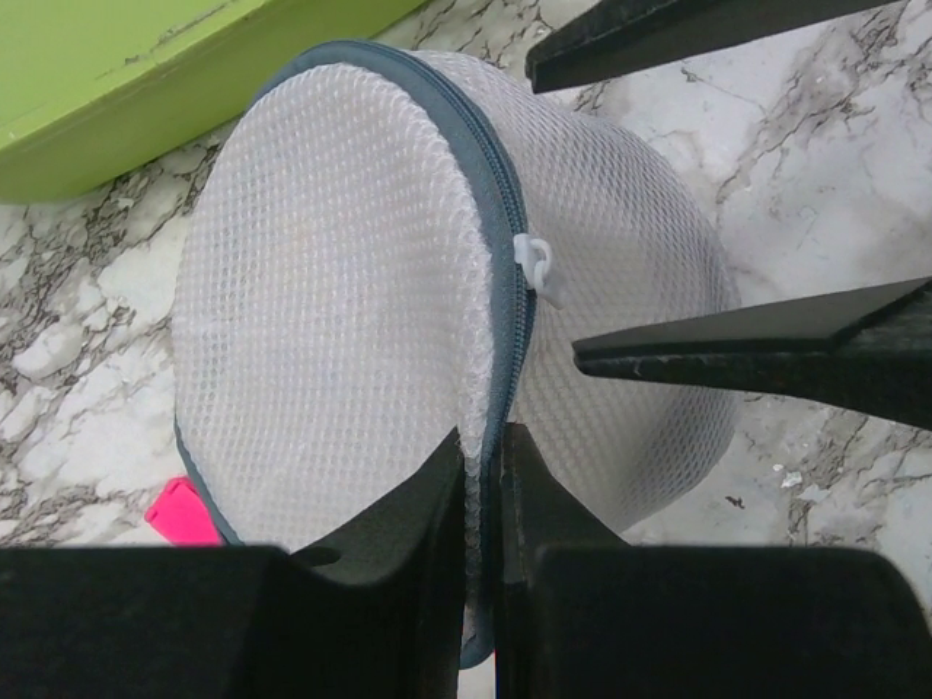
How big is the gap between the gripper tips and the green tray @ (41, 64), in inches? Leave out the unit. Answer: 13.6
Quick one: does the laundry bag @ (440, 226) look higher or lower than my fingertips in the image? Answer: Higher.
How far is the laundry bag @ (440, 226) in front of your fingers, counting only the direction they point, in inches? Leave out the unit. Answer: 0.8
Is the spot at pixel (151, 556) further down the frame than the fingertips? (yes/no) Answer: Yes.
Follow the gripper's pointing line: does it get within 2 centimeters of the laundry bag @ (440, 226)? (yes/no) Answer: No.
